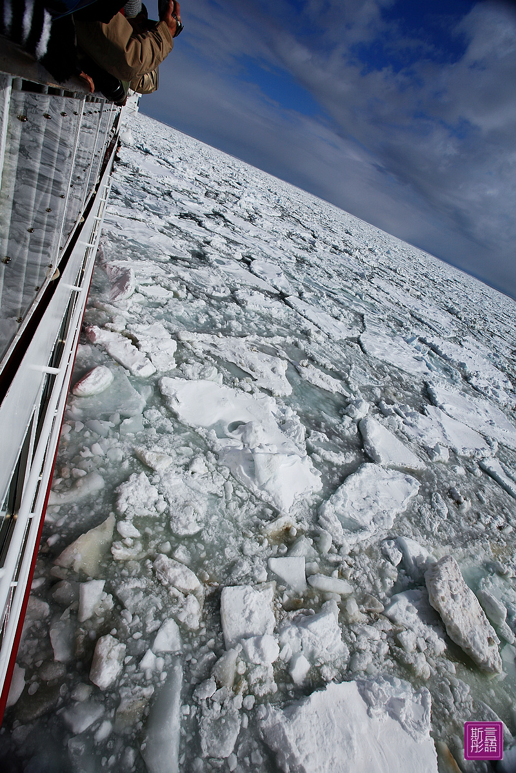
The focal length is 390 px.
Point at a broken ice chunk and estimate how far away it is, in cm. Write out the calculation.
Position in the image: (246, 439)
Edges: (164, 377), (307, 493)
Span in pixels = sqrt((307 - 164)**2 + (493 - 377)**2) = 184 px
Actual span ~ 211.9 cm
Distance = focal length * actual span / span in pixels = 390 * 211.9 / 184 = 449.1 cm
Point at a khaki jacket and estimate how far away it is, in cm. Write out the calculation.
Position in the image: (124, 46)
Edges: (77, 38), (169, 53)
Span in pixels = sqrt((169 - 77)**2 + (53 - 38)**2) = 93 px
Actual span ~ 71.8 cm
Distance = focal length * actual span / span in pixels = 390 * 71.8 / 93 = 301.1 cm
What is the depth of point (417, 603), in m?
3.60
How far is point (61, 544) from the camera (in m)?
3.04
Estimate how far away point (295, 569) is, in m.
3.46
